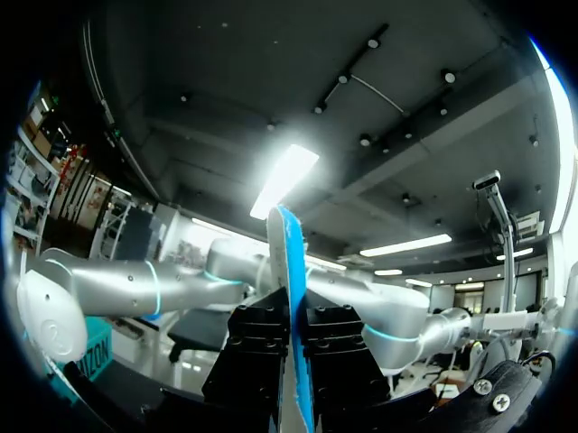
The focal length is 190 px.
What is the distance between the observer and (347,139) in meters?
2.254

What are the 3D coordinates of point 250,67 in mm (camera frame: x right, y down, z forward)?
(-485, -1715, 1558)

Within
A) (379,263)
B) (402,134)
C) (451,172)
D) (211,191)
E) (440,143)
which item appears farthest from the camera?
(379,263)

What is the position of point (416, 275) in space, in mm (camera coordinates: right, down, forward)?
(4266, 1875, 5495)

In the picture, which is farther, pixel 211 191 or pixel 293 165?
pixel 211 191

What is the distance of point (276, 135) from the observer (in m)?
2.506

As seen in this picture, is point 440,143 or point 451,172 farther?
point 451,172

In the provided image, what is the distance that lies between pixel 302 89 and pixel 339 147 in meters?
0.958

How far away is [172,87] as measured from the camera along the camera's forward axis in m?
1.792

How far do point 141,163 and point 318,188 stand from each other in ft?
13.249

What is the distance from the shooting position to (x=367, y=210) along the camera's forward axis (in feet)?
11.007

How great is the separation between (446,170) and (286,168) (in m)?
2.281

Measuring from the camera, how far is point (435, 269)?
4994 mm

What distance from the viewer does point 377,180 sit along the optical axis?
231.7 centimetres

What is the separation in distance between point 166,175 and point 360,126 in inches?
175.39

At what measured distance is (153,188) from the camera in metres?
3.978

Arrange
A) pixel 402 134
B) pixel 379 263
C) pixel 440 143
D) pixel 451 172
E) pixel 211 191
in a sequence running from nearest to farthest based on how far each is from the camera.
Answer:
pixel 440 143 → pixel 402 134 → pixel 451 172 → pixel 211 191 → pixel 379 263

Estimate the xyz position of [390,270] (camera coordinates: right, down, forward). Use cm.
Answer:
(328.3, 165.1, 580.3)

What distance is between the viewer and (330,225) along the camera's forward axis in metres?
4.400

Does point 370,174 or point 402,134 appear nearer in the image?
point 402,134

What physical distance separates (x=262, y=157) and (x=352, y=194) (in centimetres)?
154.2

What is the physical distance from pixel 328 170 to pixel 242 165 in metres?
1.496

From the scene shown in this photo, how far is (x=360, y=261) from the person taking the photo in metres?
5.239
